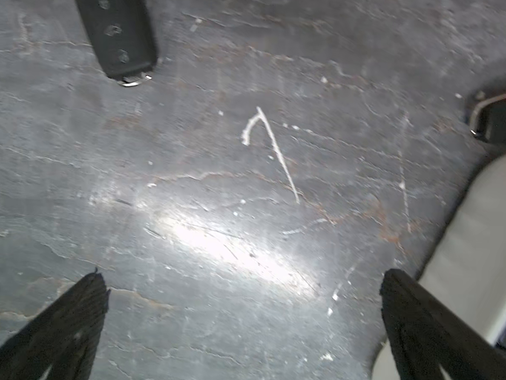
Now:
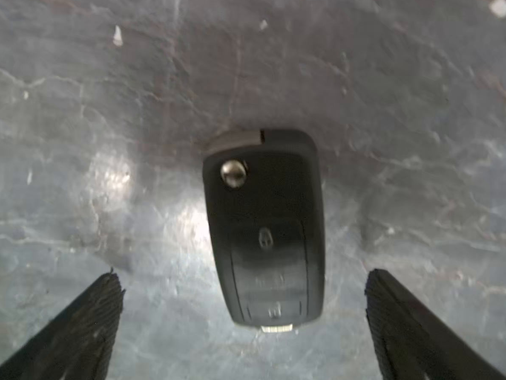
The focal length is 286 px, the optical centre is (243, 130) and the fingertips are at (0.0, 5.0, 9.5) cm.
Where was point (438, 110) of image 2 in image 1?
out of view
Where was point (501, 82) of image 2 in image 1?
out of view
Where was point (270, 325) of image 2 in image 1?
[126, 73]
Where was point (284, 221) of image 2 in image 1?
out of view
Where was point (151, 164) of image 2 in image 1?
out of view
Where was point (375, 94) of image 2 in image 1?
out of view
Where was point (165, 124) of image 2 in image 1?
out of view
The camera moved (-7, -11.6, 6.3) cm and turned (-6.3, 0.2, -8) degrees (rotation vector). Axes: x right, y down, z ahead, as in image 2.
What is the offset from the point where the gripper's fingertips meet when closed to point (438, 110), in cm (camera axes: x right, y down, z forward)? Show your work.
Same point in image 1: out of view, so can't triangulate
Depth by eye: about 8.8 cm
Right of the camera = (x - centre x) * depth / focal length = (438 - 243) * 8.8 / 286 = 6.0 cm
Down from the camera = (y - centre y) * depth / focal length = (110 - 130) * 8.8 / 286 = -0.6 cm
From the fingertips = (right, down, depth) - fingertips = (6.0, -0.6, 8.8) - (0.0, 5.0, 9.5) = (6.0, -5.6, -0.7) cm
Would closing now pinch that exact spot? no
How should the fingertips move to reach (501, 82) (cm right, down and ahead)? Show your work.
Same point in image 1: out of view, so can't triangulate
Depth by eye: about 8.7 cm
Right of the camera: about 7.8 cm
Down from the camera: about -1.3 cm
From the fingertips = (right, down, depth) - fingertips = (7.8, -1.3, 8.7) - (0.0, 5.0, 9.5) = (7.8, -6.3, -0.8) cm
Would closing now pinch that exact spot? no
